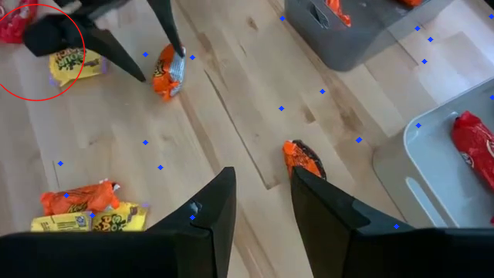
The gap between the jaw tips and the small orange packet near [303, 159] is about 16 cm.
